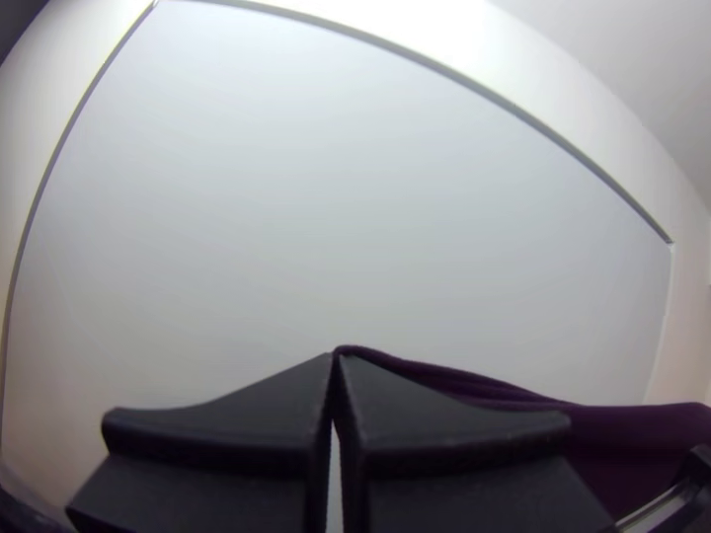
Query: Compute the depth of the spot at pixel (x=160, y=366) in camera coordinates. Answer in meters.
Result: about 0.507 meters
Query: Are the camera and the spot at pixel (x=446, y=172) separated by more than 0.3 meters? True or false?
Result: true
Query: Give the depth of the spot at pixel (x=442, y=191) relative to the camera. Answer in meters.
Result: about 0.587 meters
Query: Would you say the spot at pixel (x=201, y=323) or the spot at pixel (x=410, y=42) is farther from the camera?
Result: the spot at pixel (x=410, y=42)
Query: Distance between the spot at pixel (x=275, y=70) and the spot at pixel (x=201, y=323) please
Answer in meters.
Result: about 0.483 meters
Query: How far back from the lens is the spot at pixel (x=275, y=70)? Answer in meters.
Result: about 0.559 meters
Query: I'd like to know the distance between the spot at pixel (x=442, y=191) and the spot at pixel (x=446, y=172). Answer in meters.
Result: about 0.040 meters
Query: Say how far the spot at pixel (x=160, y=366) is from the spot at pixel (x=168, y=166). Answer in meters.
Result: about 0.358 meters
